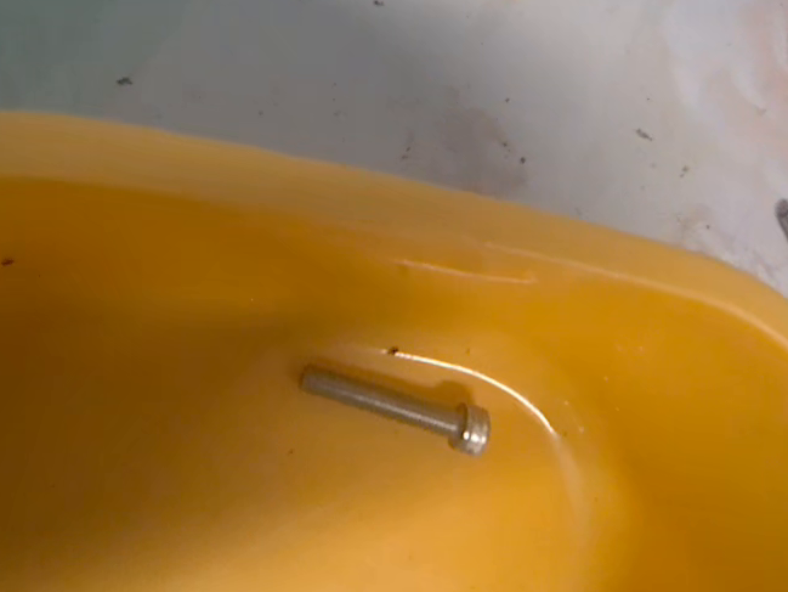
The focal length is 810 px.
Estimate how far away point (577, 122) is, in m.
0.170
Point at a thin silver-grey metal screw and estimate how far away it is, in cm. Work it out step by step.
Location: (457, 423)
Edges: (310, 367), (488, 437)
Size in pixels = sqrt((488 - 310)^2 + (437 - 367)^2) = 191 px
True size ≈ 3.6 cm
Depth = focal length * true size / size in pixels = 810 * 3.6 / 191 = 15.3 cm
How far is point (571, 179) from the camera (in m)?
0.169
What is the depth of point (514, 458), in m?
0.158
